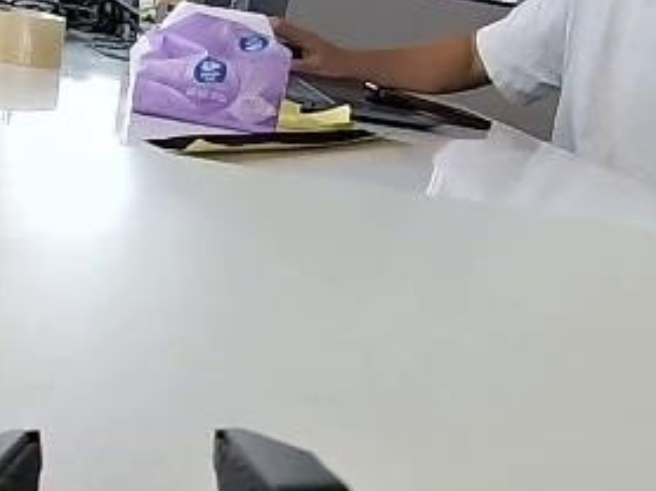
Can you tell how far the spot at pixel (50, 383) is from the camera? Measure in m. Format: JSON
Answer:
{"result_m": 0.171}
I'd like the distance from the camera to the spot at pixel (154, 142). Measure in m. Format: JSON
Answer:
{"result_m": 0.454}
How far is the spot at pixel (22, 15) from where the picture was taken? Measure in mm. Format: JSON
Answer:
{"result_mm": 680}
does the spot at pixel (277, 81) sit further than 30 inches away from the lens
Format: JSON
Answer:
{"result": false}
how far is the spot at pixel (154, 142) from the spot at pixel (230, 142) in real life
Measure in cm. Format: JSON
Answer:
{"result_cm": 5.1}
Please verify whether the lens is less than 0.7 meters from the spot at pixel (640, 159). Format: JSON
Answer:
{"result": false}
